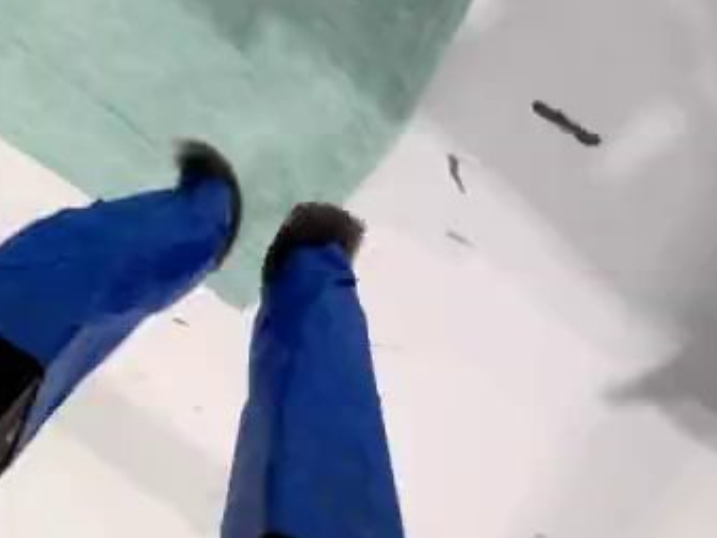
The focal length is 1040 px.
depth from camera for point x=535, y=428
Around 243 millimeters.
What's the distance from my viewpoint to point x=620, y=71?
Somewhere near 195 millimeters.
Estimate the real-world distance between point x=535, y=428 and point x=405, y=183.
Roughly 66 millimeters.
